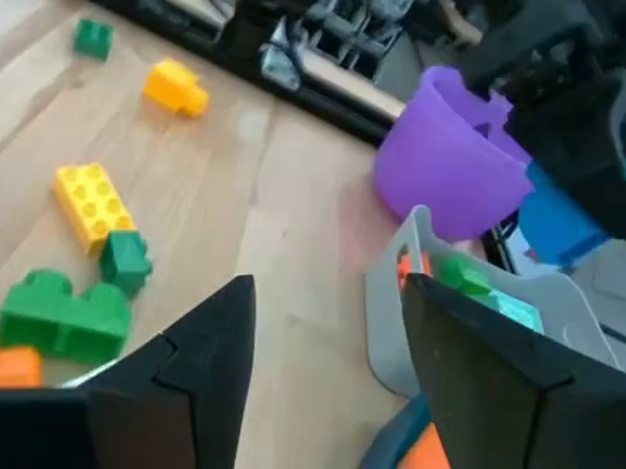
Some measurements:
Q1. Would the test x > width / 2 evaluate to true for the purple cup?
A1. yes

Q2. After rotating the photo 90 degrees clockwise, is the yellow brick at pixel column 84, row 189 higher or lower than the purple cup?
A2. higher

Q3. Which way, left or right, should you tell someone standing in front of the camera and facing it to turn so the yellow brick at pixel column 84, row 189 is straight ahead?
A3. right

